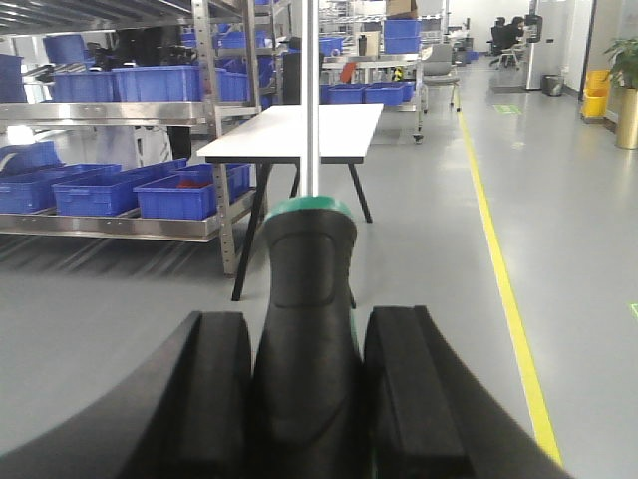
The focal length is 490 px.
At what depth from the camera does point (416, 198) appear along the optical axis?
3.38 meters

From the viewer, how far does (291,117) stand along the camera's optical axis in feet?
8.41

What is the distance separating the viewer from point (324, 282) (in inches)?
4.15

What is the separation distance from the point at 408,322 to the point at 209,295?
2.25 m

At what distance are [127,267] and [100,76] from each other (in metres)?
0.97

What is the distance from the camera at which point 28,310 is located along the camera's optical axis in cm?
223.7

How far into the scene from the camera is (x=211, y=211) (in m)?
2.29

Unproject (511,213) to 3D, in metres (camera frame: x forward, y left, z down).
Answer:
(3.035, -1.242, -0.033)

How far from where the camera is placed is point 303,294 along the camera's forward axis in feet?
0.34

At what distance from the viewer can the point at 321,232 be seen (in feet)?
0.37

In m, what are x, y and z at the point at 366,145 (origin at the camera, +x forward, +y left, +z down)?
(1.922, -0.224, -0.286)

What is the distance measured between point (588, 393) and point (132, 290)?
191.4cm

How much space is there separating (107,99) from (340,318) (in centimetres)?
246.9

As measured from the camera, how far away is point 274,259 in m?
0.11

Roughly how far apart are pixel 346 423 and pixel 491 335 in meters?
1.97

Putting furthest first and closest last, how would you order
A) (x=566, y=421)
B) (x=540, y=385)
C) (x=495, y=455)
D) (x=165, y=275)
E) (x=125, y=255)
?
(x=125, y=255) → (x=165, y=275) → (x=540, y=385) → (x=566, y=421) → (x=495, y=455)

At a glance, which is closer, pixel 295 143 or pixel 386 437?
pixel 386 437

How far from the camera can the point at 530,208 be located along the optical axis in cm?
309.3

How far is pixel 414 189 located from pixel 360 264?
1.27m

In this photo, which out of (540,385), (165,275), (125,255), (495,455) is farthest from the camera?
(125,255)

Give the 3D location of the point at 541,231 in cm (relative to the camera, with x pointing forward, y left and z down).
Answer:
(276.9, -129.8, 7.0)

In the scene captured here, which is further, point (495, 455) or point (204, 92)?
point (204, 92)

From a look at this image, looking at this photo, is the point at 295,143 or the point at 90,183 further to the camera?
the point at 90,183
